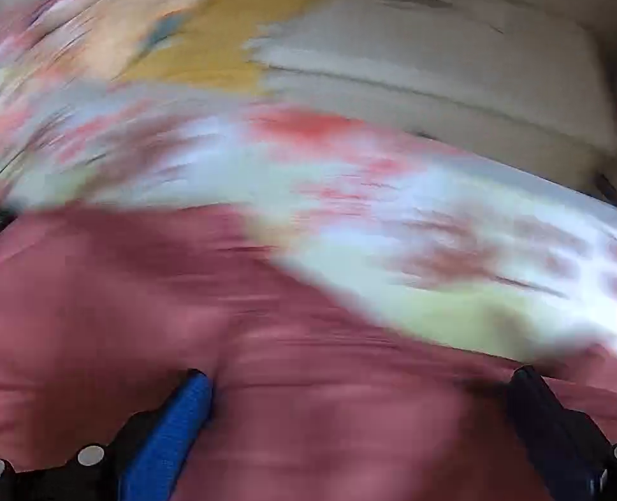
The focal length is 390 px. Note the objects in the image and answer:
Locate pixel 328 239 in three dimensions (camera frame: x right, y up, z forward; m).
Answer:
(0.008, 0.004, 0.156)

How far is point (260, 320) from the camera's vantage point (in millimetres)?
124

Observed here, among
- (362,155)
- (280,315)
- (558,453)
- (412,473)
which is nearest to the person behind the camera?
(558,453)

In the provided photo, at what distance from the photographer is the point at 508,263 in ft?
0.466

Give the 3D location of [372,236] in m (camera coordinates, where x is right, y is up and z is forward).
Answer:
(0.026, 0.006, 0.155)

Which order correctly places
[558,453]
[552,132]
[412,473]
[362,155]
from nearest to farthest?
[558,453] → [412,473] → [362,155] → [552,132]

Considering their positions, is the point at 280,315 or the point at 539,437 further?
the point at 280,315

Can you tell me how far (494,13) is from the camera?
54.4 cm

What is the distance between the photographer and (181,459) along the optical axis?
8.7cm

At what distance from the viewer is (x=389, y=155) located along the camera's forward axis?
17.6 centimetres

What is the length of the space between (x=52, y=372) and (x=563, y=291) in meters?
0.200

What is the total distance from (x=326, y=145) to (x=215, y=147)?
57 mm

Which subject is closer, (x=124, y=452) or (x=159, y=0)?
(x=124, y=452)

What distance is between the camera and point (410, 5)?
1.854ft

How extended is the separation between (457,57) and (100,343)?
54.0cm

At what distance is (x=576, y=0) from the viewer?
51.5 centimetres

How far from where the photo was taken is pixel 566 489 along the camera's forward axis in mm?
60

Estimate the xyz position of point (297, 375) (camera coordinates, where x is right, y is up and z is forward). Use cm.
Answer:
(-0.4, -3.7, 11.2)

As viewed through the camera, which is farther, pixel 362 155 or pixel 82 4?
pixel 82 4

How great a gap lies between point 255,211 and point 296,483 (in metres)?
0.110

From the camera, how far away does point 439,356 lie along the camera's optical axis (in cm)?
11.3

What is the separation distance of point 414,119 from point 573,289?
0.411 meters

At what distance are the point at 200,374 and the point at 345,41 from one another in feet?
1.739
